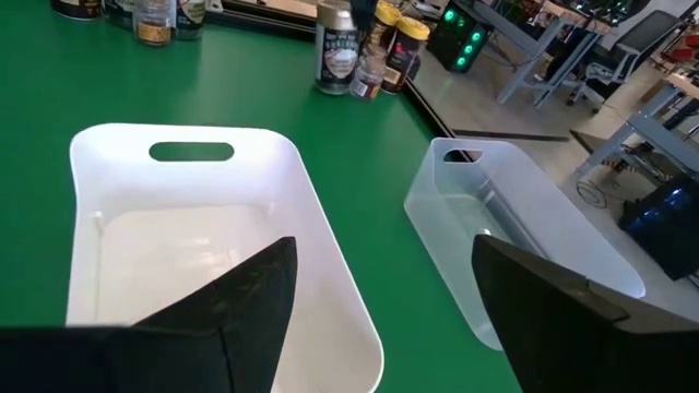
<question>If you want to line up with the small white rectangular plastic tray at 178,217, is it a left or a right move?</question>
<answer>left</answer>
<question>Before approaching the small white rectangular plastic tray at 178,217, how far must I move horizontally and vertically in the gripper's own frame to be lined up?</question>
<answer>144 millimeters left, then 60 millimeters down</answer>
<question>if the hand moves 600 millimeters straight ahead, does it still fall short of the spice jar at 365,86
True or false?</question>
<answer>false</answer>
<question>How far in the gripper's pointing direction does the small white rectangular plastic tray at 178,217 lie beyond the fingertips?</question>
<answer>161 millimeters</answer>
